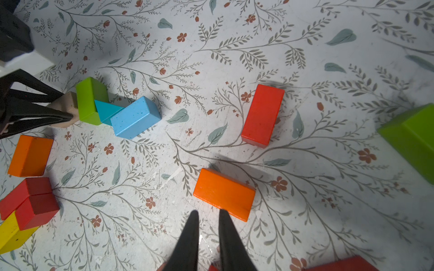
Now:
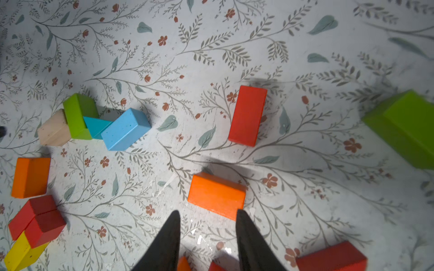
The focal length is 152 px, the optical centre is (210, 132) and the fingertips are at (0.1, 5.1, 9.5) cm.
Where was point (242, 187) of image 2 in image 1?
[250, 187]
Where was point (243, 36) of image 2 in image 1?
[262, 41]
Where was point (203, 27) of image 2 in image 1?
[223, 29]
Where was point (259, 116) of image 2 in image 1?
[274, 117]
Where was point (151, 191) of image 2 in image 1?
[153, 184]
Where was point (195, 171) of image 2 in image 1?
[202, 167]
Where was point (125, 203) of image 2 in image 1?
[125, 193]
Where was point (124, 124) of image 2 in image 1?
[136, 111]
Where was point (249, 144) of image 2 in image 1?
[262, 143]
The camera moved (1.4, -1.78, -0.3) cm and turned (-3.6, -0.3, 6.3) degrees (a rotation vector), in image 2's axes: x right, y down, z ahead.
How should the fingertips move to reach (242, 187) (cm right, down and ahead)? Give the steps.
Match in image 1: (250, 187)
Lens distortion: small
Corrected for the turn = (250, 187) rotated by (3.6, 0.3, -6.3) degrees = (255, 172)
Shift in y = 172 - 187 = -15 px
Pixels from centre = 172 - 132 = 40 px
Depth = (focal length · move down - pixels from centre · move ahead) / shift = (152 · (-1.78) - 40 · (-0.3)) / (-15) = (-270.56 - (-12)) / (-15) = -258.56 / (-15) = 17.2 cm
Right of the camera ≈ 3.7 cm
Down from the camera ≈ 5.8 cm
Offset = (right, down, depth) - fingertips = (3.7, 5.8, 17.2) - (0.1, 5.1, 9.5) = (3.6, 0.7, 7.7) cm
Between the fingers? no
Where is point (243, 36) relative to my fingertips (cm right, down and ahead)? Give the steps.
Match in image 1: (262, 41)
Lens distortion: small
Corrected for the turn = (262, 41) rotated by (3.6, 0.3, -6.3) degrees = (254, 22)
Shift in y = 22 - 36 = -14 px
Pixels from centre = 22 - 132 = -110 px
Depth = (focal length · move down - pixels from centre · move ahead) / shift = (152 · (-1.78) - (-110) · (-0.3)) / (-14) = (-270.56 - 33) / (-14) = -303.56 / (-14) = 21.7 cm
Right of the camera ≈ 4.8 cm
Down from the camera ≈ -12.8 cm
Offset = (right, down, depth) - fingertips = (4.8, -12.8, 21.7) - (0.1, 5.1, 9.5) = (4.7, -17.9, 12.2) cm
Between the fingers? no
